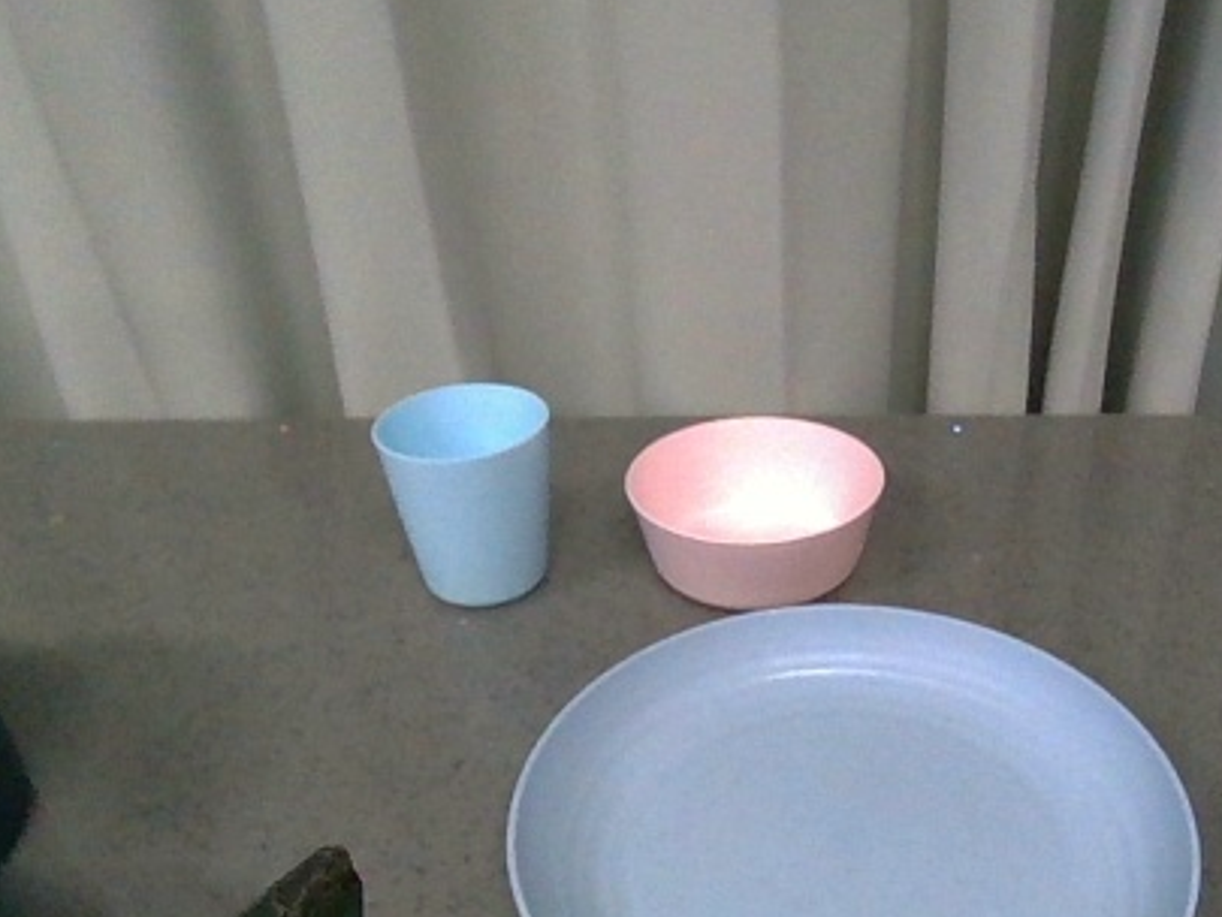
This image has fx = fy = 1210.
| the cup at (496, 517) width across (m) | 0.065 |
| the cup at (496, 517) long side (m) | 0.101 |
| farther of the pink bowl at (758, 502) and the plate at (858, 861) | pink bowl |
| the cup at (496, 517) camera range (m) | 0.514 |
